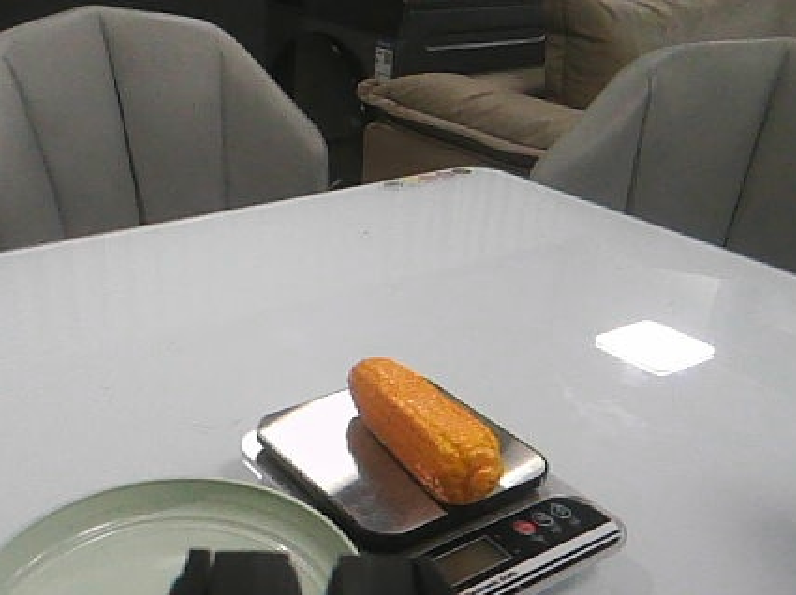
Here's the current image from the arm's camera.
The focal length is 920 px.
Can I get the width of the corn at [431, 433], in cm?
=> 4.6 centimeters
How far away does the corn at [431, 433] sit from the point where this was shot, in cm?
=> 49.9 centimeters
